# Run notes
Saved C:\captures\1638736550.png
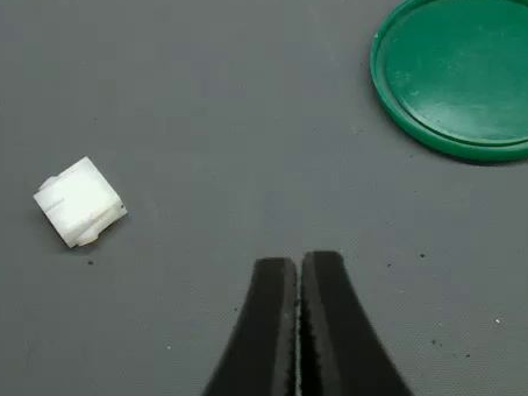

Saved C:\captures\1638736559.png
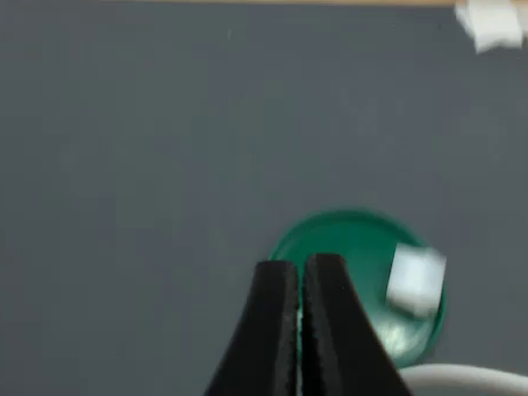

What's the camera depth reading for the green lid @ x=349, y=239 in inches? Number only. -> 13.9
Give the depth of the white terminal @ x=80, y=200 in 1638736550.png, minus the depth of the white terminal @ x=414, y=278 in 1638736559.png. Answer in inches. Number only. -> -3.2
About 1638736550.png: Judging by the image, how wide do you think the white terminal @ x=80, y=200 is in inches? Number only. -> 1.0
